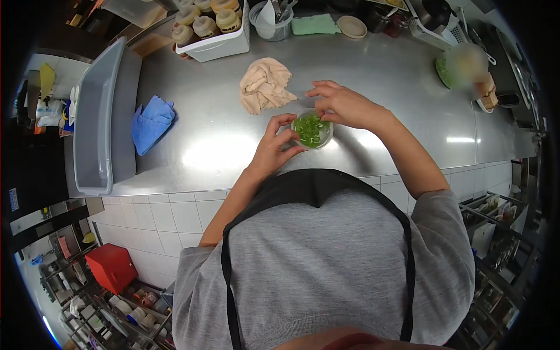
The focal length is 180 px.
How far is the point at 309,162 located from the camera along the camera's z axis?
1.374ft

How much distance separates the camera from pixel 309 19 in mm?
336

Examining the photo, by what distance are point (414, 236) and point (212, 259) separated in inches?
9.00

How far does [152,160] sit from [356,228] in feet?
1.800

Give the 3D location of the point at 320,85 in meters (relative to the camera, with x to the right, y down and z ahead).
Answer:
(0.075, -0.168, 0.293)

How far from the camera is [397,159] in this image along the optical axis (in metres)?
0.258

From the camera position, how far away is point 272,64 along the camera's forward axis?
37.3 centimetres

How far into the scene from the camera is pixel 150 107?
0.405m

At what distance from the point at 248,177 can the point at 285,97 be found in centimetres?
20.7

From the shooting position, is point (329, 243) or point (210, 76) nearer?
point (329, 243)

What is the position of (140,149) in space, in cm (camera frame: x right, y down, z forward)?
(-41.9, -8.6, 41.5)

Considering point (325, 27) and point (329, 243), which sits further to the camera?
point (325, 27)

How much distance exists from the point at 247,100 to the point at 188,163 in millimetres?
228

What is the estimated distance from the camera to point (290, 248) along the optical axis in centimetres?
17.0

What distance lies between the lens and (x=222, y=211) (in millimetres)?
346

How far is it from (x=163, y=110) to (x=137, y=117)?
0.397 ft

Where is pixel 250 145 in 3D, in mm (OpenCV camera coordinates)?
(-69, -76, 421)

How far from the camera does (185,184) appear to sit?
17.67 inches

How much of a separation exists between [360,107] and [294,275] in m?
0.250

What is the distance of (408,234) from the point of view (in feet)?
0.497

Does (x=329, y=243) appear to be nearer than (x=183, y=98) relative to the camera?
Yes
